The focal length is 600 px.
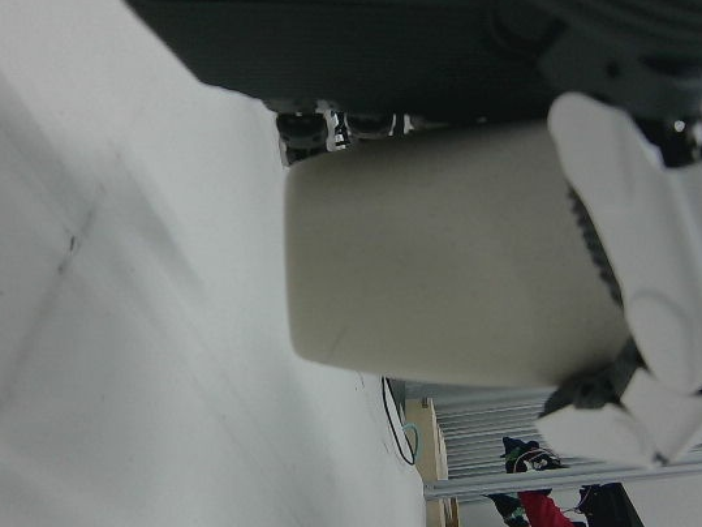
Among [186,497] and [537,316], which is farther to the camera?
[186,497]

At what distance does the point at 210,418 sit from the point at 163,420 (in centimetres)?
5.5

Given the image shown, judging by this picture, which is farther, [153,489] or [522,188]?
[153,489]

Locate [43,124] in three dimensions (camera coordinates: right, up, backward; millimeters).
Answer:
(-121, 55, -240)

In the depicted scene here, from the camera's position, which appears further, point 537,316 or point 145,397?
point 145,397

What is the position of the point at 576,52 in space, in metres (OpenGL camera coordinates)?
(0.027, 0.025, -0.071)

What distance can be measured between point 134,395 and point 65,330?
5.7 centimetres

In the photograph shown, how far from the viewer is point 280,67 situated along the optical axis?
96 mm

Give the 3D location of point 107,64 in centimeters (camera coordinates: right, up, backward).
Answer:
(-11.7, 9.6, -29.3)

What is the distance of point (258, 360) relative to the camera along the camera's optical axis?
449 mm

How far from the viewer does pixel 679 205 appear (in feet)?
0.239

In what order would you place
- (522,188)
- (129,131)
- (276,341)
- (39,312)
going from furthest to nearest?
(276,341), (129,131), (39,312), (522,188)

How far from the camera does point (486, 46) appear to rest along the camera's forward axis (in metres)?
0.086

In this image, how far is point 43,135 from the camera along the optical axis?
0.786 ft

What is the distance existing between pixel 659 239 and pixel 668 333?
1.4 centimetres

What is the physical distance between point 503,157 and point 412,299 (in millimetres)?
32

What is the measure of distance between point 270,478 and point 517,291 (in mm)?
377

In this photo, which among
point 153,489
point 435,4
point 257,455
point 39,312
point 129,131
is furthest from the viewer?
point 257,455

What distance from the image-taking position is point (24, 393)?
21.0cm

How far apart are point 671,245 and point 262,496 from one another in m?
0.399

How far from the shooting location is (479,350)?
4.54 inches

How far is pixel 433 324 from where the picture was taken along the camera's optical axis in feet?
0.385

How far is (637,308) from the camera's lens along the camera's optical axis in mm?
83
